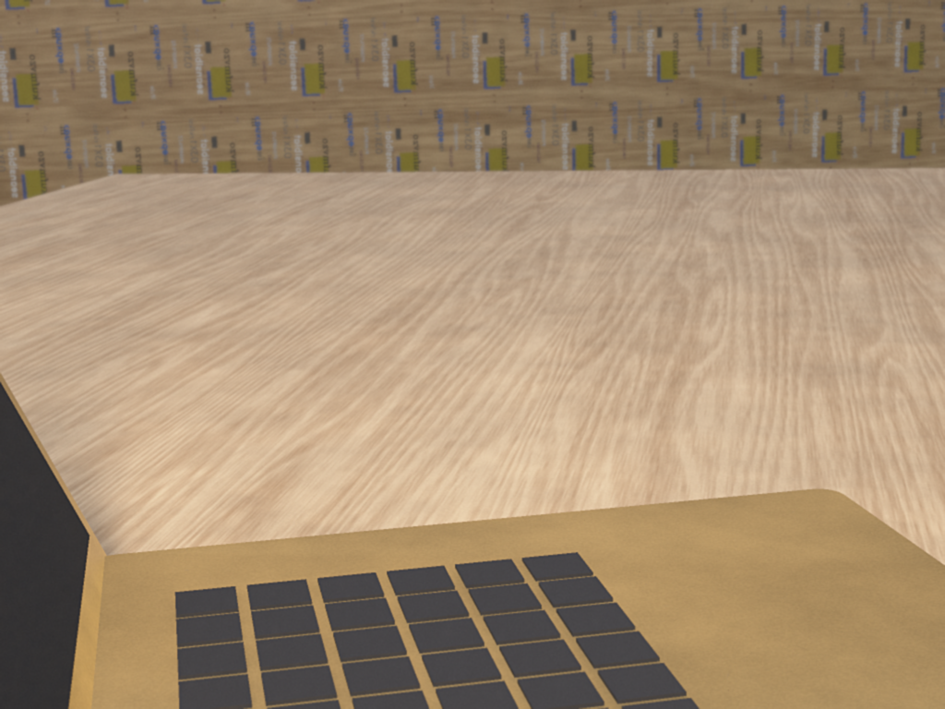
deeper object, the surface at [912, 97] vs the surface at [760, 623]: The surface at [912, 97].
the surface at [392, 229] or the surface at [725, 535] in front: The surface at [725, 535].
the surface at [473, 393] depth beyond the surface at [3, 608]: 34.4 centimeters.
